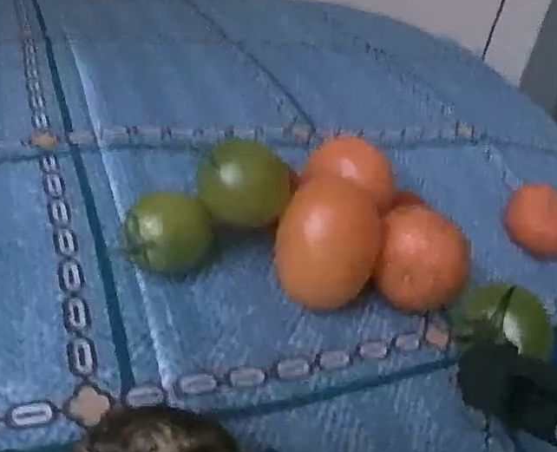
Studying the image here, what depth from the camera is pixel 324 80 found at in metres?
0.341

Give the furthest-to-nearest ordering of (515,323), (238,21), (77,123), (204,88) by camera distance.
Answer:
(238,21)
(204,88)
(77,123)
(515,323)

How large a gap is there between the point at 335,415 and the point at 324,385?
11mm

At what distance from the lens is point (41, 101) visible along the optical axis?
236 millimetres

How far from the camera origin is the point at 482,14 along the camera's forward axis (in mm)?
1363

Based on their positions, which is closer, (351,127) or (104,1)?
(351,127)

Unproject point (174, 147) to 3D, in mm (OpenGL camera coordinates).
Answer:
(-44, 35, -233)

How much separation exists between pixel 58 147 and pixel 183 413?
14.3cm

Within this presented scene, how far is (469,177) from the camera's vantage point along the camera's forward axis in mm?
294

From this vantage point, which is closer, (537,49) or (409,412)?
(409,412)

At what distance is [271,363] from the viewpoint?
0.158 meters

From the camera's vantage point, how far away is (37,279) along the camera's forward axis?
0.506 feet

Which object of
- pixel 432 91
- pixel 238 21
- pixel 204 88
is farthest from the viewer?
pixel 238 21

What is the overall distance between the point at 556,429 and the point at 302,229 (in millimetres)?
94

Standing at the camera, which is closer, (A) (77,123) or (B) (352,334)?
(B) (352,334)

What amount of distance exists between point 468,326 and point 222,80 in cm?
20.5

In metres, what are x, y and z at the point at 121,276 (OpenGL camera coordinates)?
(-0.050, -0.016, -0.166)

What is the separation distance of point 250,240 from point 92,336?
0.074m

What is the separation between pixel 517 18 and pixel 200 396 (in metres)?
1.626

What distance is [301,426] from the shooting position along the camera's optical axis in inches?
5.63

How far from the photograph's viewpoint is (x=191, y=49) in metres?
0.330

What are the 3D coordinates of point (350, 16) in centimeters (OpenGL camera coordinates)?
(8.1, 20.8, -50.4)

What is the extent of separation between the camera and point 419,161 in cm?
29.0
